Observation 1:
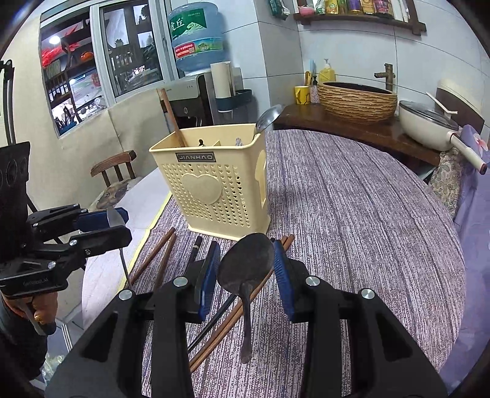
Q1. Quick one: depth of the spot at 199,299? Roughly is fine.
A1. About 70 mm

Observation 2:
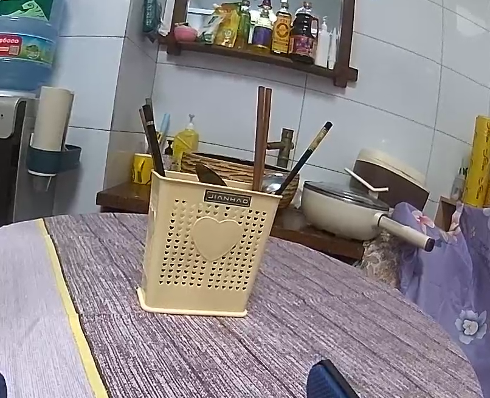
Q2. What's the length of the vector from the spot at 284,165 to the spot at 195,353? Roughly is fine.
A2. About 1083 mm

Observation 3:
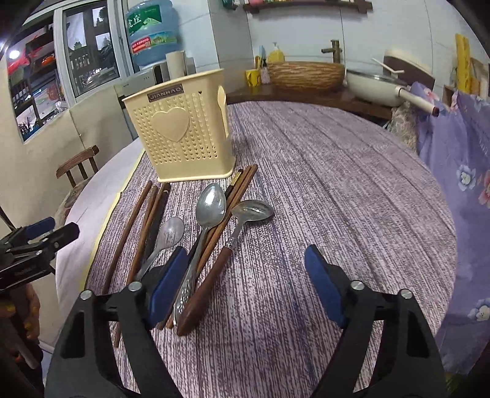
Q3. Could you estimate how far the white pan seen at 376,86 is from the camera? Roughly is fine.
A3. About 470 mm

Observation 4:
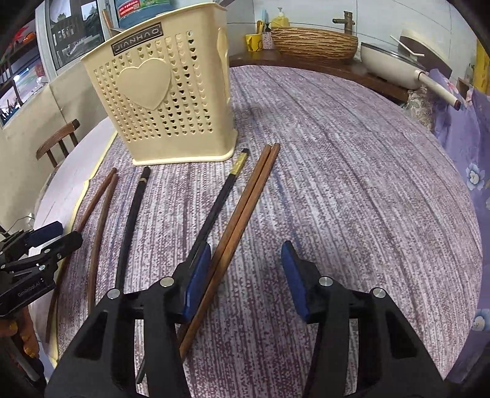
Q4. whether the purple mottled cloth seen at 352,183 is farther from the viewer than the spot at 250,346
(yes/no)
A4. Yes

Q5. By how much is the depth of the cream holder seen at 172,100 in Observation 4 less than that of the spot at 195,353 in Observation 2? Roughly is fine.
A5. 193 mm

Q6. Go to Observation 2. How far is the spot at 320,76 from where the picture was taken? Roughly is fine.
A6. About 1407 mm

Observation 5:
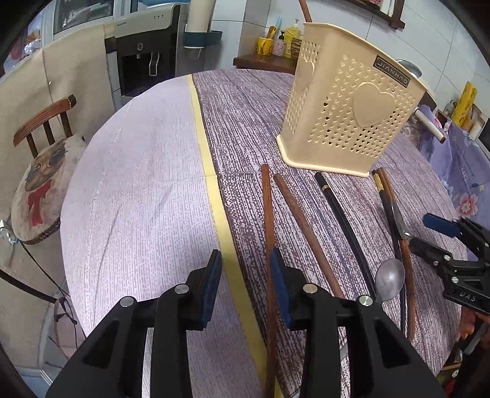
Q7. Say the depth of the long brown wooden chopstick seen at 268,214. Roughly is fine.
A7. About 155 mm

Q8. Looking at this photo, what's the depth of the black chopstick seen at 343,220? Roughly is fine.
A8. About 162 mm

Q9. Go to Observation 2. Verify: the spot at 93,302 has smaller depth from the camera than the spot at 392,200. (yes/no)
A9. Yes

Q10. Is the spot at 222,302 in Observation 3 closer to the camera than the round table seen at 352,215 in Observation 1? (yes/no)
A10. Yes

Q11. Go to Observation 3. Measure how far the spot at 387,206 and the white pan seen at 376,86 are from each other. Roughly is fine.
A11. About 578 mm

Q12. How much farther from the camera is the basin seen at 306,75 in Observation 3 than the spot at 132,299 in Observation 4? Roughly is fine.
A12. 544 mm

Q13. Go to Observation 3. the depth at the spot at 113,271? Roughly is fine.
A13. About 171 mm

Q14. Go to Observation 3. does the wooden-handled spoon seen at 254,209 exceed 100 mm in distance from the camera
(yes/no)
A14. Yes

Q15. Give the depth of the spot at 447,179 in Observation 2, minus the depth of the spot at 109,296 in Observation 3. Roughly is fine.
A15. 1405 mm

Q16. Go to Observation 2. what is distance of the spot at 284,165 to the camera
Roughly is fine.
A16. About 1364 mm

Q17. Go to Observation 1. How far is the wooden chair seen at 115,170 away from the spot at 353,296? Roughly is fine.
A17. About 998 mm

